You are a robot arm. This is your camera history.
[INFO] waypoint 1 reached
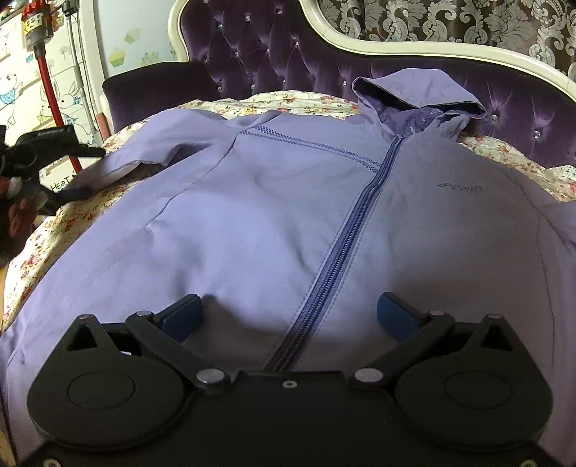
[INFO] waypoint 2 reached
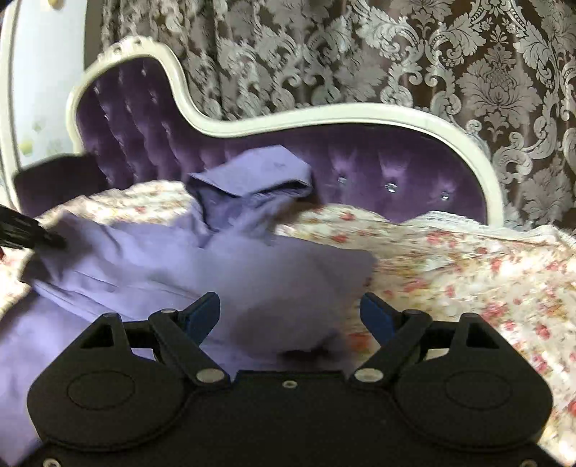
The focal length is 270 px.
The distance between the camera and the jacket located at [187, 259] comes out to 30.5 centimetres.
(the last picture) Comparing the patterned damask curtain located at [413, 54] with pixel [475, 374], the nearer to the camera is pixel [475, 374].
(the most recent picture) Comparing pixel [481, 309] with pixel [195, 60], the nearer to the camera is pixel [481, 309].
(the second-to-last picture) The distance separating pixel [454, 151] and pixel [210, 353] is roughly 30.7 centimetres.
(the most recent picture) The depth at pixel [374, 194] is 45.6 centimetres.
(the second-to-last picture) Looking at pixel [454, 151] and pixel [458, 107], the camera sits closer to pixel [454, 151].
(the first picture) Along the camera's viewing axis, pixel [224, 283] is 15.8 centimetres out.
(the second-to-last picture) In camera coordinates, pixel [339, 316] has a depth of 13.7 centimetres.
